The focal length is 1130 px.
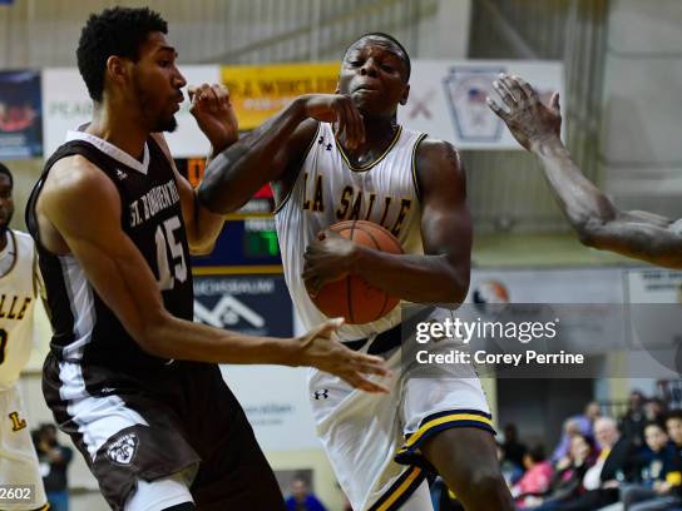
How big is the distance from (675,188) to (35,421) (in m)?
9.24

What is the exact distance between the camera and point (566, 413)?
16.8 meters

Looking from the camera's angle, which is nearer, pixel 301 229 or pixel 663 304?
pixel 301 229

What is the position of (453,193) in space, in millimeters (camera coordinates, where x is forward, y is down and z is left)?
(5024, -277, -500)

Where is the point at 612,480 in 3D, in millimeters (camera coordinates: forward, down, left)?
(11037, 2202, -2656)

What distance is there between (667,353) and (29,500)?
33.4 feet

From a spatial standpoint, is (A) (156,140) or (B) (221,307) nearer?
(A) (156,140)

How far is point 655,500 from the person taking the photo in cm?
1005

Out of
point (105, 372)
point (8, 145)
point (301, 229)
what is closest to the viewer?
point (105, 372)

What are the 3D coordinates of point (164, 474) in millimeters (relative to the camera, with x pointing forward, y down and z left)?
(4151, 808, 650)

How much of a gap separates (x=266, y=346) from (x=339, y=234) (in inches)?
31.9

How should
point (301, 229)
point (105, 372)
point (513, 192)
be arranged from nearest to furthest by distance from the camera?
point (105, 372) → point (301, 229) → point (513, 192)

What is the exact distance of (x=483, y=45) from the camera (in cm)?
1606

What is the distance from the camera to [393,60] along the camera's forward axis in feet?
16.9

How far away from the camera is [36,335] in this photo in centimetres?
1399

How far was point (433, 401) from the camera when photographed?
496 centimetres

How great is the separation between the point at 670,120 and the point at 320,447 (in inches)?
266

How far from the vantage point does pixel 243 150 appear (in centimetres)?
497

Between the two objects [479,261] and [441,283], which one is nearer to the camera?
[441,283]

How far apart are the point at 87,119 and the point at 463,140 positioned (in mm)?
4644

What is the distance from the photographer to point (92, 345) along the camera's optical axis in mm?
4453

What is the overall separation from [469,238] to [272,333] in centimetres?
925

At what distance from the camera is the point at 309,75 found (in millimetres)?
13810
